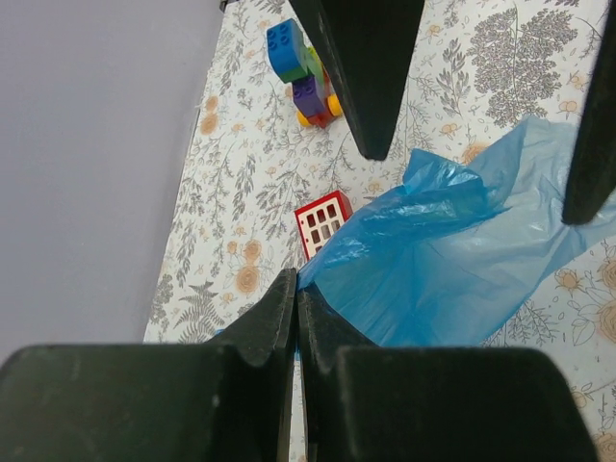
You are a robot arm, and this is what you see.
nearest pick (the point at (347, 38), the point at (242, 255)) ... point at (347, 38)
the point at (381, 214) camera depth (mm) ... 132
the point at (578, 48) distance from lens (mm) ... 392
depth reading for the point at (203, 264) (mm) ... 576
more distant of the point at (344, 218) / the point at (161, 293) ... point at (161, 293)
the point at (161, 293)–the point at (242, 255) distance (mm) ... 167
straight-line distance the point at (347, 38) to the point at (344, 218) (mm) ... 325
